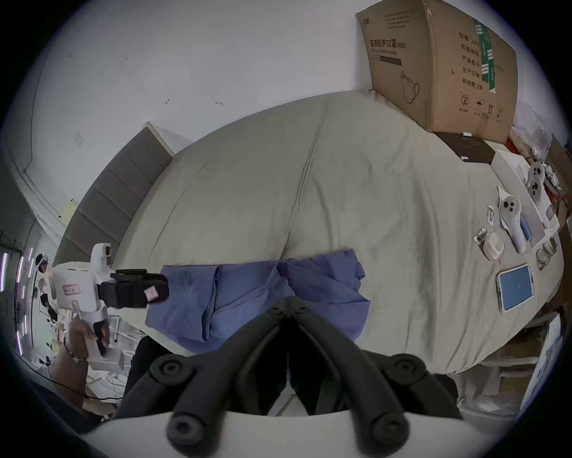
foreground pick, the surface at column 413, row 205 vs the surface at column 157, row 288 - The surface at column 157, row 288
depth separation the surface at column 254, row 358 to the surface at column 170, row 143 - 39 inches
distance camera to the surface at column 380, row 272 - 9 inches
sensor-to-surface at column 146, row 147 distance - 33 inches
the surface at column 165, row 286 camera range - 9 inches
